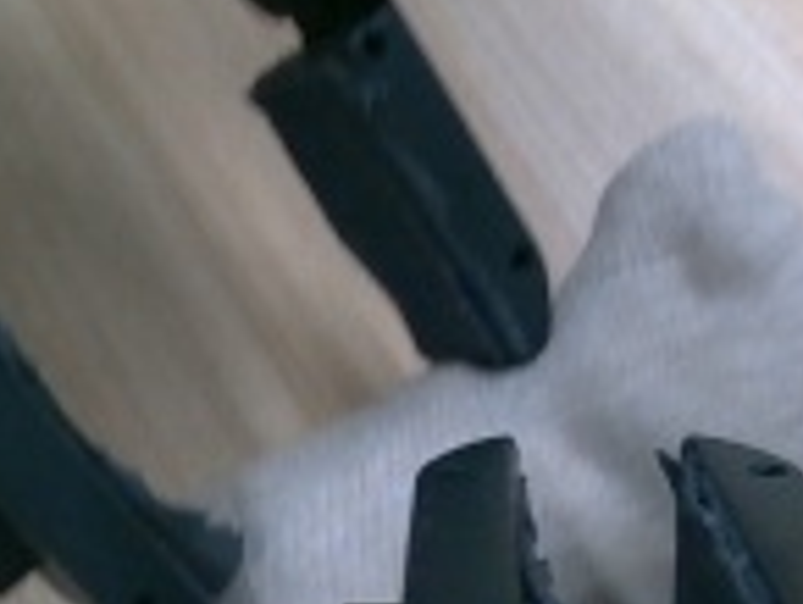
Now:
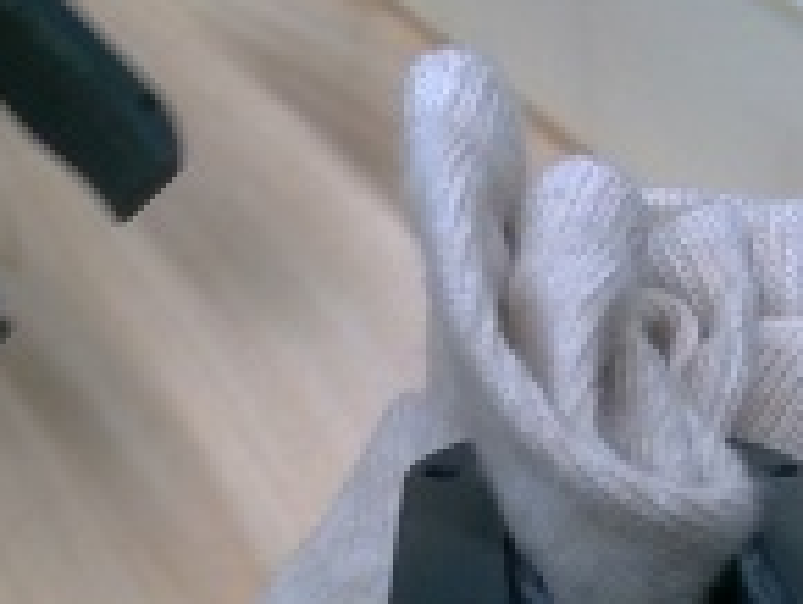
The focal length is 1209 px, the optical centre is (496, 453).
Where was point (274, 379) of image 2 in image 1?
out of view
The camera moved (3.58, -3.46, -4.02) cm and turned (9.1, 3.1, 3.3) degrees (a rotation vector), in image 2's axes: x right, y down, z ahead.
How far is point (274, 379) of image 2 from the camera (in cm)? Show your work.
Same point in image 1: out of view, so can't triangulate
Estimated depth ≈ 24.5 cm
